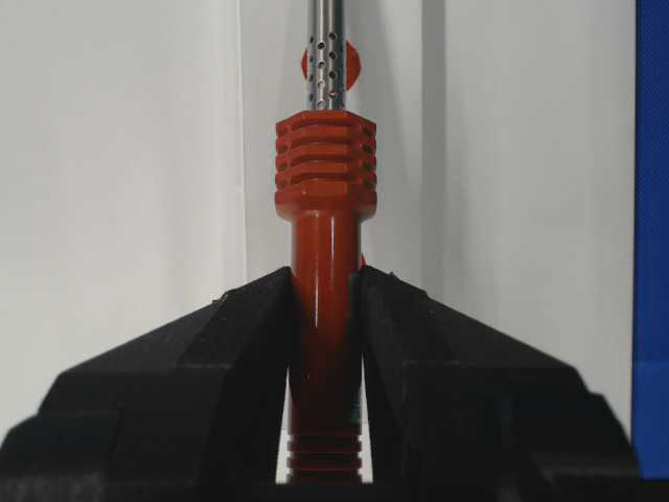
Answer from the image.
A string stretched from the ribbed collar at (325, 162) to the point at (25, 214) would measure 11.3cm.
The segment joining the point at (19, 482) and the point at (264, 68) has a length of 15.7cm.
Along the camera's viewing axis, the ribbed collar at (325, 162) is 15.3cm out.
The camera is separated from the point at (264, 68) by 20.1cm.
